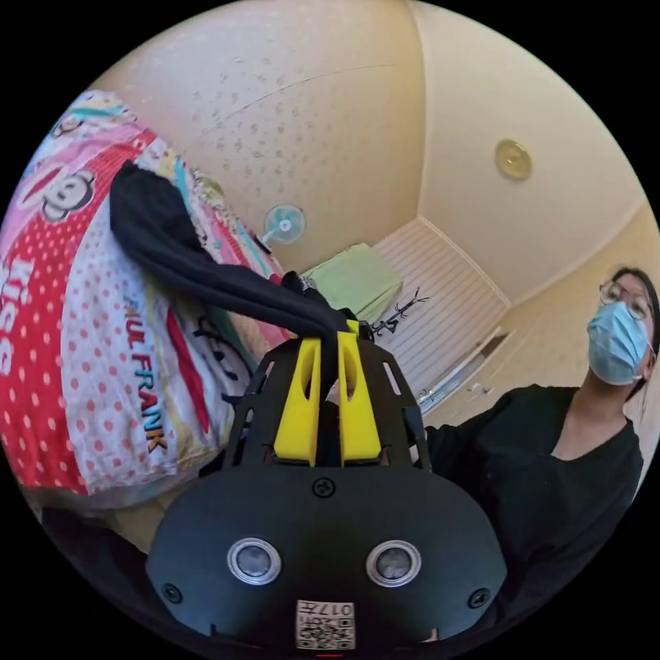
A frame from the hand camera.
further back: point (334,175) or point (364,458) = point (334,175)
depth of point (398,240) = 2.65 m
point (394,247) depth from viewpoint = 2.64 m
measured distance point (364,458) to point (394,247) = 3.06 m
